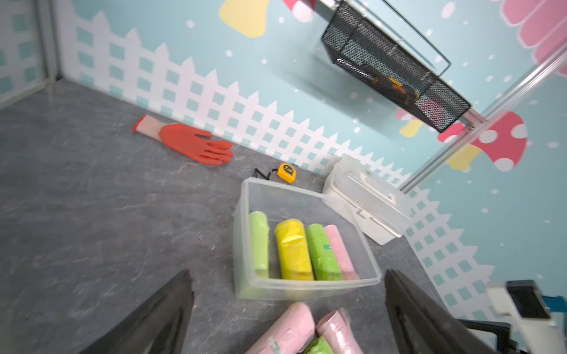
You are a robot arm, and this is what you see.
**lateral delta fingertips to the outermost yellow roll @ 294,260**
1.5 cm to the right.

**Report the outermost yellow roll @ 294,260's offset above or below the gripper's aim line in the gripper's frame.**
In the tool frame, the vertical correction needed to align with the outermost yellow roll @ 294,260 is 22.1 cm down.

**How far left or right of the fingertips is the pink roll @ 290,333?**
Just about 0.6 cm to the right.

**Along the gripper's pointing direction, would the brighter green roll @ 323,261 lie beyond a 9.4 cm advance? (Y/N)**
Y

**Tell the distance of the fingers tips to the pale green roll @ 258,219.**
About 31.1 cm from the pale green roll @ 258,219.

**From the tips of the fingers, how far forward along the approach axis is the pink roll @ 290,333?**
9.6 cm forward.

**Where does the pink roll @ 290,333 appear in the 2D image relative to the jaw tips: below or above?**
In the 2D image, the pink roll @ 290,333 is below the jaw tips.

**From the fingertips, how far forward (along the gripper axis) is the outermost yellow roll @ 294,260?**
20.1 cm or so.

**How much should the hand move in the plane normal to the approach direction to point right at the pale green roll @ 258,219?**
In the tool frame, pointing the fingers straight at the pale green roll @ 258,219 calls for a shift of 5.5 cm to the left and 17.2 cm down.

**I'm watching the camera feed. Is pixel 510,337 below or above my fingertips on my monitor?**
In the camera image, pixel 510,337 is below the fingertips.

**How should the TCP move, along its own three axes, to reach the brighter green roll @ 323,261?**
The hand-frame displacement from the fingertips to the brighter green roll @ 323,261 is 8.0 cm to the right, 26.1 cm down and 23.3 cm forward.

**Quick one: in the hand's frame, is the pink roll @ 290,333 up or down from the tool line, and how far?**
Offset is 24.1 cm down.

